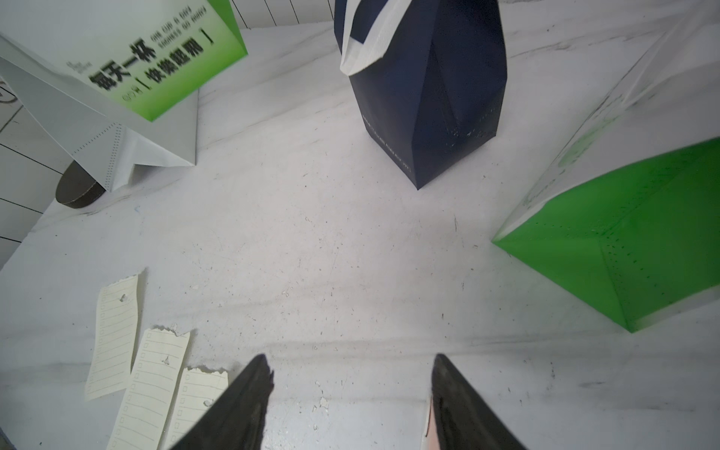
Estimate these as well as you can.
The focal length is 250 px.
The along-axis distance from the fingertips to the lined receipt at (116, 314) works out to 18 cm.
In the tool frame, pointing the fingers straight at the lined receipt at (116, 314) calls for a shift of 31 cm to the left and 16 cm down.
